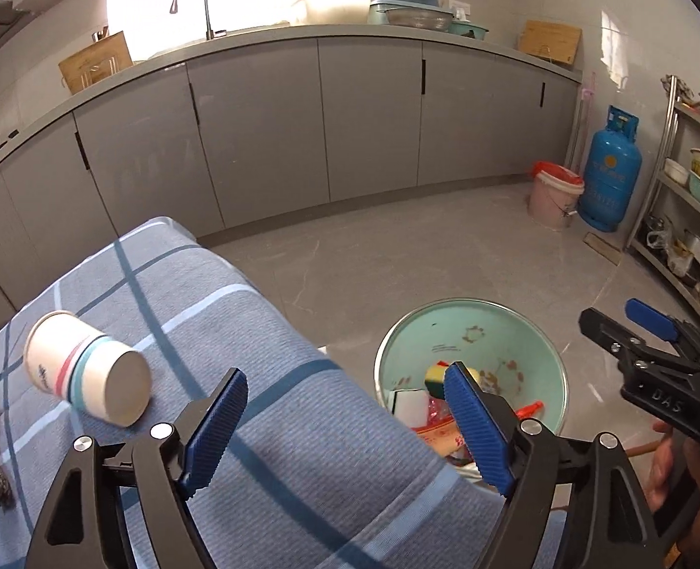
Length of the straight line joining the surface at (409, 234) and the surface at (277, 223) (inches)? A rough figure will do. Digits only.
21
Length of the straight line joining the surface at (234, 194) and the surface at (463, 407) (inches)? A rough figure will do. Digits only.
43
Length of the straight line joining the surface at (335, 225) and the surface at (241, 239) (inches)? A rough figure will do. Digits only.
15
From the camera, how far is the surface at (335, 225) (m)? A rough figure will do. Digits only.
1.20
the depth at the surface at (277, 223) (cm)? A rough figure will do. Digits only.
117
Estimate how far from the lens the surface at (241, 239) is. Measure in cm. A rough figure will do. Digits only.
116
